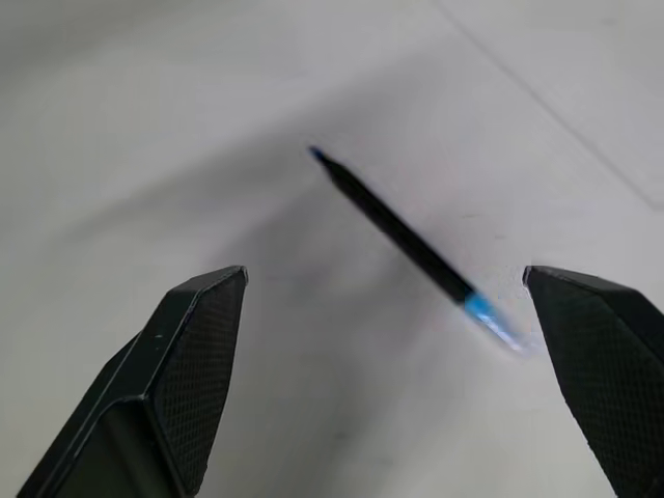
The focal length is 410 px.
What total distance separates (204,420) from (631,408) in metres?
0.07

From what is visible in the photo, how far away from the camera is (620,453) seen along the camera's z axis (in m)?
0.07

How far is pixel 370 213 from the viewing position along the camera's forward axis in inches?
8.80

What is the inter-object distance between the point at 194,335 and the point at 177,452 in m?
0.02

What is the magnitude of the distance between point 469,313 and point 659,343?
0.14 meters

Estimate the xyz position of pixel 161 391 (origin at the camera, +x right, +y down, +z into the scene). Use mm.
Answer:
(-24, 21, 60)

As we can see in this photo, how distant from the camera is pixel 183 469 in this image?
66 mm

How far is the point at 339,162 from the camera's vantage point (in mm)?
234

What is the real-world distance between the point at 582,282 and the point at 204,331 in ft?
0.24

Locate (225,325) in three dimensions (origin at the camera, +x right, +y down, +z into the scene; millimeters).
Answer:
(-22, 16, 88)

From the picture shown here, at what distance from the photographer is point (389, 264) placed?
21.2 centimetres

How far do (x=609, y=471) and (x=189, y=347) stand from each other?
7.7 cm

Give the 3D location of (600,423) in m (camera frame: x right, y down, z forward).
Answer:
(0.050, 0.032, 0.074)

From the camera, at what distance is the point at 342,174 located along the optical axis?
0.23 metres

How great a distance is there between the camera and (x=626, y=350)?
2.62 inches

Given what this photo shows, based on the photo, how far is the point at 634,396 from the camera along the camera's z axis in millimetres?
65

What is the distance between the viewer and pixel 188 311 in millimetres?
70
